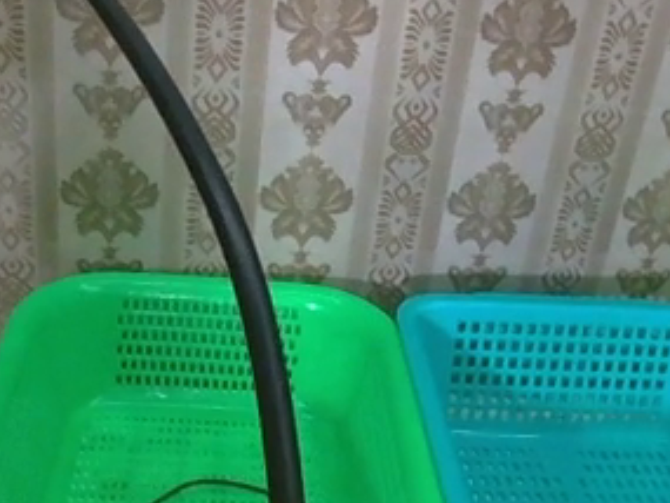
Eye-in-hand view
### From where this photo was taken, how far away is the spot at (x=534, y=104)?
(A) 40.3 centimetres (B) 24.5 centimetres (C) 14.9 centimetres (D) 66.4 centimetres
D

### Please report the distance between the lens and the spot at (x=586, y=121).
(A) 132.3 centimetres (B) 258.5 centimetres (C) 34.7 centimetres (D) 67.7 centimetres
D

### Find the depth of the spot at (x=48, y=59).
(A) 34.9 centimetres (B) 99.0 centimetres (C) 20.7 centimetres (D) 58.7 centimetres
D

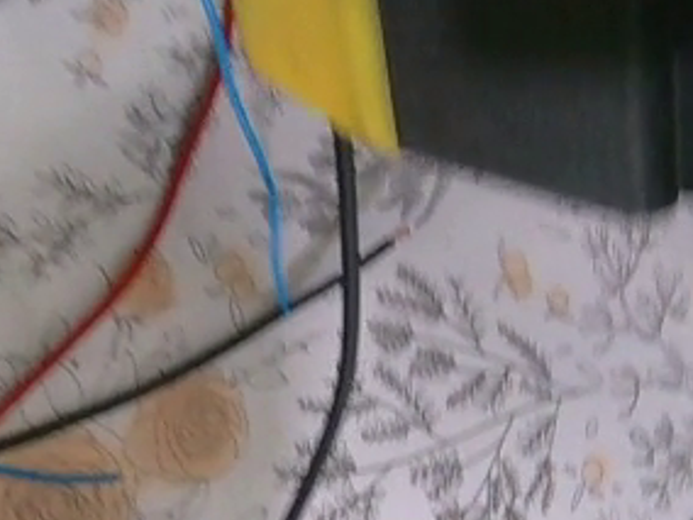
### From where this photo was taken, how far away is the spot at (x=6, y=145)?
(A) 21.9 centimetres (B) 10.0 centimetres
A

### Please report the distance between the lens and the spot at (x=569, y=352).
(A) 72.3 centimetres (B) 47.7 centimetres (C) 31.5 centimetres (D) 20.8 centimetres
C

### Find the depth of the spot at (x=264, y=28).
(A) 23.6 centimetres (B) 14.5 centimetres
B

